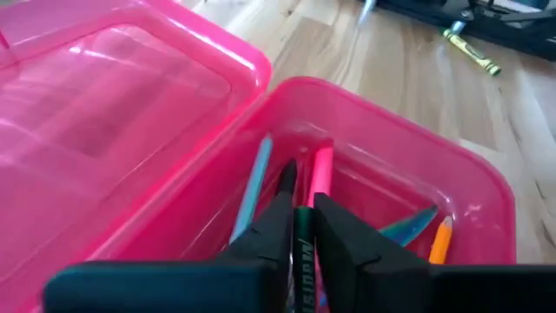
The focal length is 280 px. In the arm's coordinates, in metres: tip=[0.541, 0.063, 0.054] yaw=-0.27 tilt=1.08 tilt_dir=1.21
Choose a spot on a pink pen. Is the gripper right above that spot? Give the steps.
Pink pen: at (321, 174)
Where the gripper would land: (285, 255)
Offset right in the image ≈ 0.017 m
Offset up in the image ≈ 0.039 m
Image right, in the arm's axes = (cos(yaw), sin(yaw)) = (cos(-0.27), sin(-0.27)) = (0.964, -0.267)
Image up, in the arm's axes = (-sin(yaw), cos(yaw)) = (0.267, 0.964)
Move = offset right × image right + offset up × image up = 0.017 × (0.964, -0.267) + 0.039 × (0.267, 0.964) = (0.027, 0.033) m
Target = tip + move = (0.541, 0.063) + (0.027, 0.033) = (0.568, 0.096) m
Distance to move = √(0.027² + 0.033²) = 0.043 m
Lined up (within 0.02 m)? 0.043 ≥ 0.02, so no
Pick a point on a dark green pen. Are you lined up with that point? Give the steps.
Dark green pen: at (303, 252)
Where the gripper would land: (285, 255)
Offset right in the image ≈ -0.003 m
Offset up in the image ≈ -0.022 m
Image right, in the arm's axes = (cos(yaw), sin(yaw)) = (cos(-0.27), sin(-0.27)) = (0.964, -0.267)
Image up, in the arm's axes = (-sin(yaw), cos(yaw)) = (0.267, 0.964)
Move = offset right × image right + offset up × image up = -0.003 × (0.964, -0.267) + (-0.022) × (0.267, 0.964) = (-0.009, -0.020) m
Target = tip + move = (0.541, 0.063) + (-0.009, -0.020) = (0.532, 0.043) m
Distance to move = √((-0.009)² + (-0.020)²) = 0.022 m
Lined up (within 0.02 m)? 0.022 ≥ 0.02, so no
